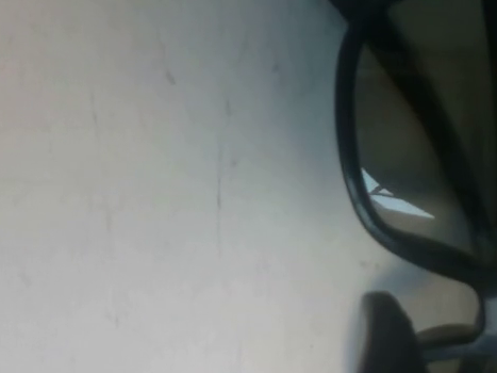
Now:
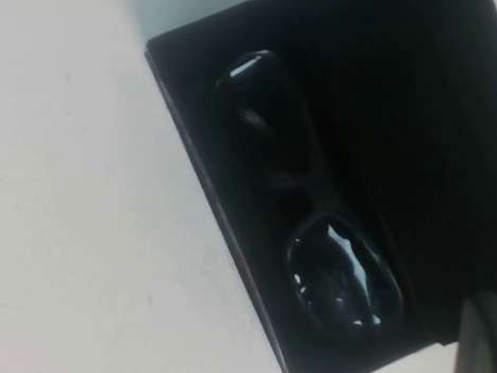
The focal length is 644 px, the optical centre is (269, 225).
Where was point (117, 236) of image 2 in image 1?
out of view
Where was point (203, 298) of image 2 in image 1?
out of view
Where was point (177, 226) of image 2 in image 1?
out of view
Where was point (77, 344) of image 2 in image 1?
out of view
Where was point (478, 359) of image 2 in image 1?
on the gripper
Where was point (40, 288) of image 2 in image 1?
out of view
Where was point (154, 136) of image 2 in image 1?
out of view
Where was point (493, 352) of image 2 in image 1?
on the gripper
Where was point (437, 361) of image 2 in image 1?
out of view
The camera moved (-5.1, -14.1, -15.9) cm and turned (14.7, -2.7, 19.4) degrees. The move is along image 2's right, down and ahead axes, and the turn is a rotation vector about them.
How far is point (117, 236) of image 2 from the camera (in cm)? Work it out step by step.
Match in image 1: out of view, so can't triangulate
Depth ≈ 29.4 cm
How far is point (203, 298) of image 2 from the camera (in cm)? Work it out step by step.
Match in image 1: out of view, so can't triangulate
Depth ≈ 29.5 cm
